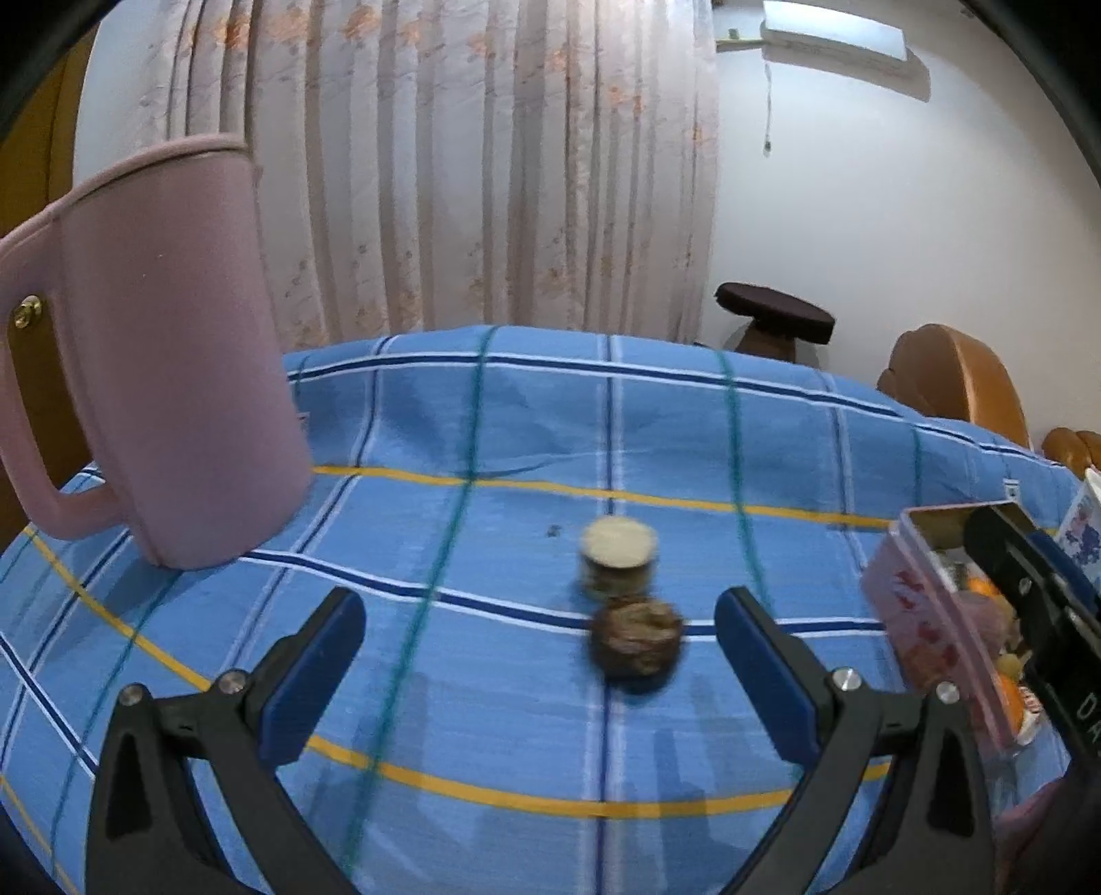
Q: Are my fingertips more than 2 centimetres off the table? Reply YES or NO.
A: YES
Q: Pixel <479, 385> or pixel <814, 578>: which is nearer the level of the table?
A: Pixel <814, 578>
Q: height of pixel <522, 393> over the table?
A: 3.8 centimetres
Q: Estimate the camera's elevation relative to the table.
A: 15.2 centimetres
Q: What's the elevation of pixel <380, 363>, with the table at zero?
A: 4.4 centimetres
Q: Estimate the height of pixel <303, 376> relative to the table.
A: 3.1 centimetres
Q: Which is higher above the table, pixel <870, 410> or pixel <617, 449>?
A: Pixel <870, 410>
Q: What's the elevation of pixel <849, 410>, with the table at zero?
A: 5.6 centimetres
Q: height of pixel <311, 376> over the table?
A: 3.2 centimetres
